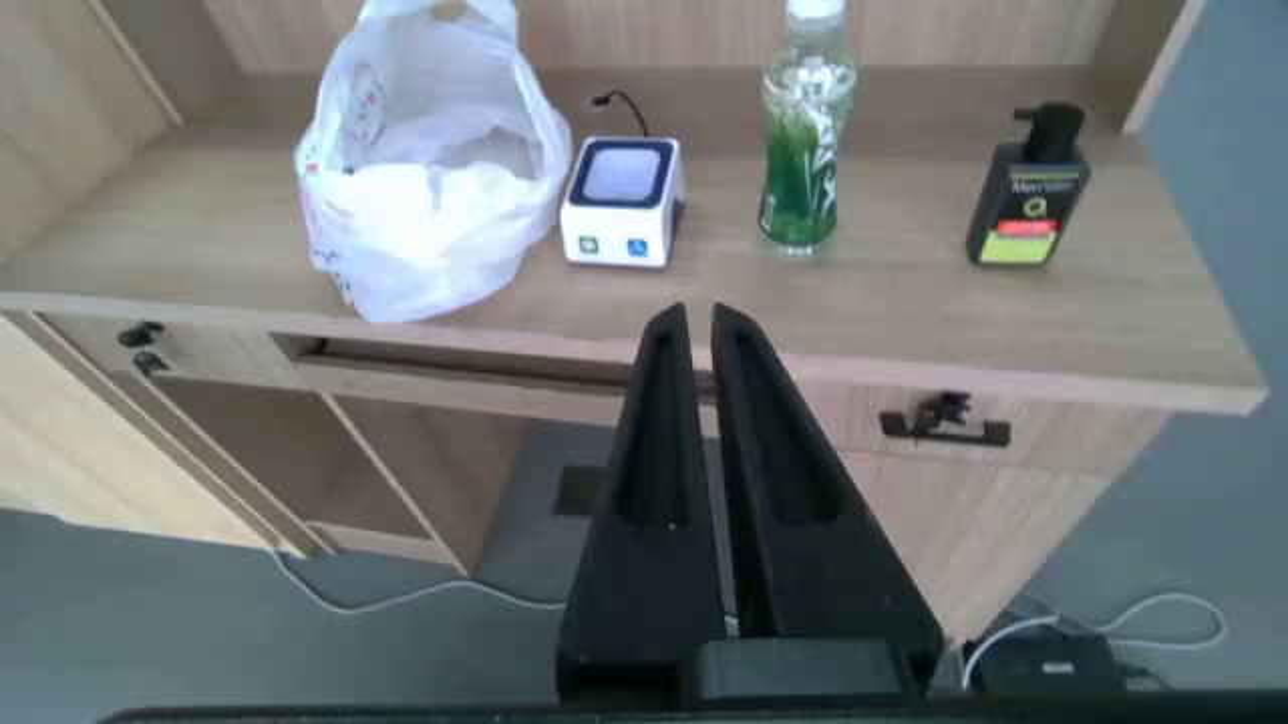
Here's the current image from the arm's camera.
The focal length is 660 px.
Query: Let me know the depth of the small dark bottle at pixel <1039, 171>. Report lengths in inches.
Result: 20.3 in
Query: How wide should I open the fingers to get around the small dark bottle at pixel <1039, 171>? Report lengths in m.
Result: 0.072 m
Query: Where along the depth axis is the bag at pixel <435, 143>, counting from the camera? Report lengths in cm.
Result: 75.8 cm
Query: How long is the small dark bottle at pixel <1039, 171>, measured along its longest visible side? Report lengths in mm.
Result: 139 mm
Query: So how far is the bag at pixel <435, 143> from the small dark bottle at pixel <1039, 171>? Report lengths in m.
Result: 0.607 m
